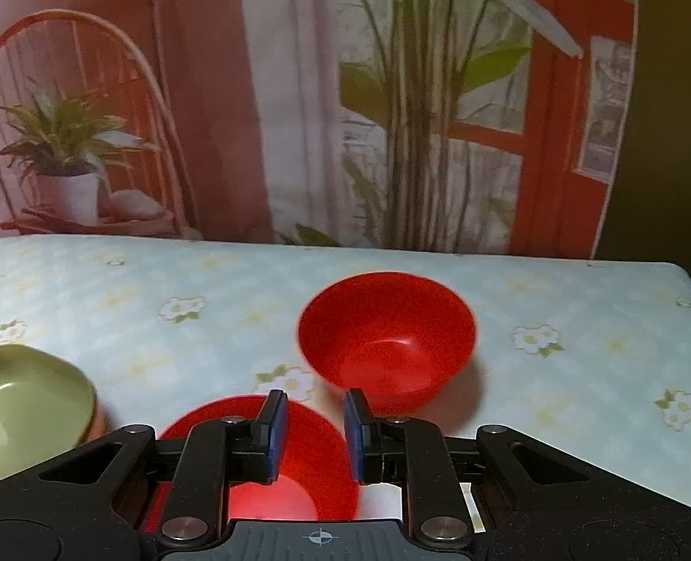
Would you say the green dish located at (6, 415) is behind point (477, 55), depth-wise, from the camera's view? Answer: no
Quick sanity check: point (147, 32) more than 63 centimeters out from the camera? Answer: no
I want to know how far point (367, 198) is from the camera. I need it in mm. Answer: 491 millimeters.
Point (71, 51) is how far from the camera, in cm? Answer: I'd estimate 42.8 centimeters.
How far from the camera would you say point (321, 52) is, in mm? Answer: Somewhere near 400 millimeters.
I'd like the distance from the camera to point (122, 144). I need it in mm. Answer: Estimated at 505 millimeters.
